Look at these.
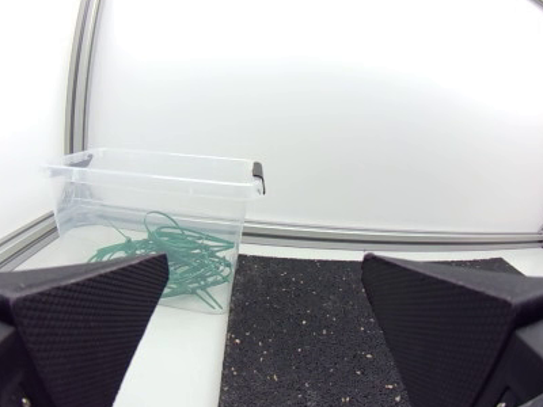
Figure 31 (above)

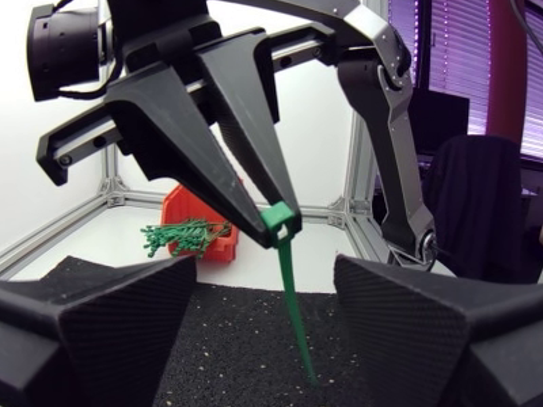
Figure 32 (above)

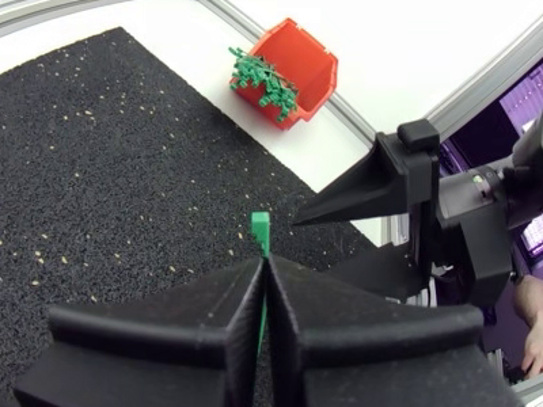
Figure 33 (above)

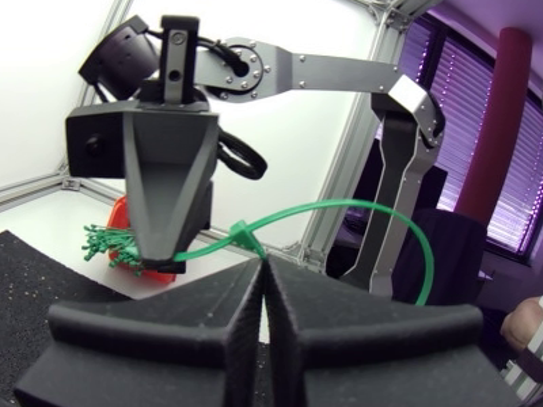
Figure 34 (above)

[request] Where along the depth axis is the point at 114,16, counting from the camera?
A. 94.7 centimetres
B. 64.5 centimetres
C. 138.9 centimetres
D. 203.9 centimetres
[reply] B.
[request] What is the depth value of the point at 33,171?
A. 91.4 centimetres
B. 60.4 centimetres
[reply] B.
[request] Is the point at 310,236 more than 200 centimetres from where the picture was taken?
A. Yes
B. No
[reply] B.
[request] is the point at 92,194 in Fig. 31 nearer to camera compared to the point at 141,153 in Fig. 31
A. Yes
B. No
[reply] A.
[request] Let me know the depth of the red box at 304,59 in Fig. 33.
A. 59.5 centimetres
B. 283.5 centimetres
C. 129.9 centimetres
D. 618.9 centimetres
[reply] A.
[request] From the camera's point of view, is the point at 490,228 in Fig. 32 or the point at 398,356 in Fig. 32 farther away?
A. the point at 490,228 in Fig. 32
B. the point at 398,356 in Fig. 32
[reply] A.
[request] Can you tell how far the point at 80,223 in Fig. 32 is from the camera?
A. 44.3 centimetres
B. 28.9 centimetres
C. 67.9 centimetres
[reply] C.
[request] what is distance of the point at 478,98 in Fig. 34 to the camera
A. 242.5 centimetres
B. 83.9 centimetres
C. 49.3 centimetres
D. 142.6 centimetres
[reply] A.
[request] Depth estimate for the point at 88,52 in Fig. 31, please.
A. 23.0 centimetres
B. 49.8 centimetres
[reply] B.
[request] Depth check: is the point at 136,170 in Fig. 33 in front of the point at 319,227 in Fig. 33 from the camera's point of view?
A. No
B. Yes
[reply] B.
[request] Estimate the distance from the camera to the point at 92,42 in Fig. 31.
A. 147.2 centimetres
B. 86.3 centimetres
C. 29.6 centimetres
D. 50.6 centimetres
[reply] D.
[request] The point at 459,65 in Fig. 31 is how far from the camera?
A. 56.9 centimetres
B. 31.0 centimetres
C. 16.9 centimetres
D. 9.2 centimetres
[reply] A.
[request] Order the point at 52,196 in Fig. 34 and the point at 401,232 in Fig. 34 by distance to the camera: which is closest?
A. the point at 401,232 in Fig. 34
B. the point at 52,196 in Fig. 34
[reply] A.
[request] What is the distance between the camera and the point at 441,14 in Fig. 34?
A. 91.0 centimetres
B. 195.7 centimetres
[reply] B.
